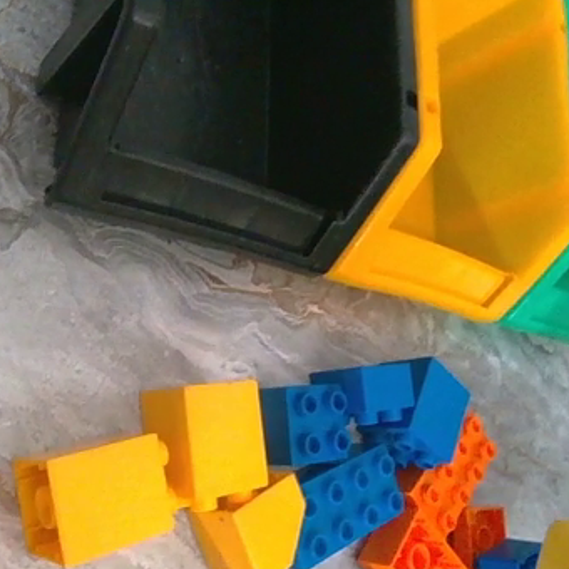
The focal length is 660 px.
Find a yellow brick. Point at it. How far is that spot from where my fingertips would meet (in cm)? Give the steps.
Where the fingertips would meet: at (209, 557), depth ≈ 9.3 cm
Yellow brick: at (210, 425), depth ≈ 22.5 cm
Ahead = object depth − fingertip depth = 22.5 − 9.3 = 13.2 cm
Right of the fingertips ≈ 0.2 cm
Down from the fingertips ≈ 0.4 cm
Straight-line distance = √(ahead² + right² + down²) = √(13.2² + 0.2² + 0.4²) = 13.2 cm
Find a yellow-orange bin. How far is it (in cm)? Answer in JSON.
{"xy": [484, 205], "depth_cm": 34.1}
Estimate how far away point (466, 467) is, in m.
0.315
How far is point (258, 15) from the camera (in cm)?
31.4
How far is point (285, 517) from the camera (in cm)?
23.7
